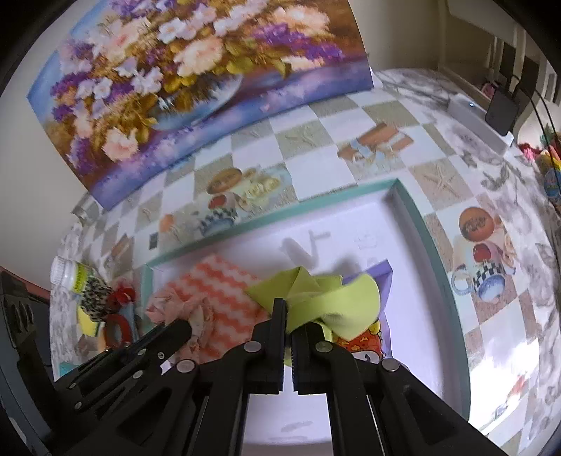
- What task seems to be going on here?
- The gripper seems to be picking up or putting down a soft yellow-green item in the tray.
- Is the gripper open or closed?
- It looks closed.
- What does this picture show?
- A black gripper reaches over a green-rimmed tray holding a few soft or crumpled items, on a patterned tablecloth with a floral picture beside it.
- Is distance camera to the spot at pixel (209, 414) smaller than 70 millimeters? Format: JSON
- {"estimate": true}
